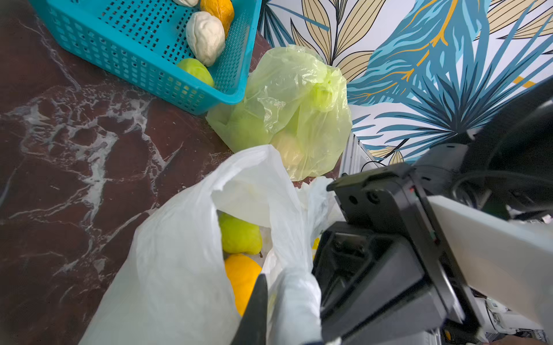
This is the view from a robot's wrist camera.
> Imagine arms parked at each side of the frame. Which arm, left or right, would need to stretch more to reach the basket seen at (x=112, y=32)?
a) left b) right
b) right
> Is a rightward sweep from the image centre the one that risks meeting the basket seen at (x=112, y=32)?
a) no b) yes
a) no
